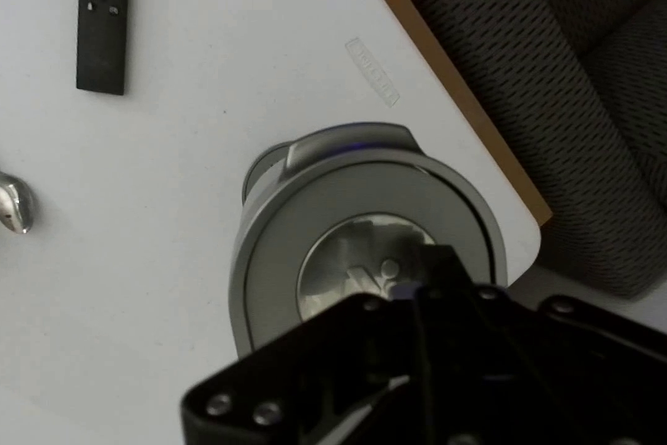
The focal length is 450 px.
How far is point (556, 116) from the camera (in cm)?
59.0
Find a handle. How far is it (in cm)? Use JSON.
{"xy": [360, 135], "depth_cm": 17.9}
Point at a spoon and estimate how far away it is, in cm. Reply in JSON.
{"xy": [8, 193], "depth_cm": 41.6}
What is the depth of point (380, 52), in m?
0.469
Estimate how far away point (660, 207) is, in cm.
64.7
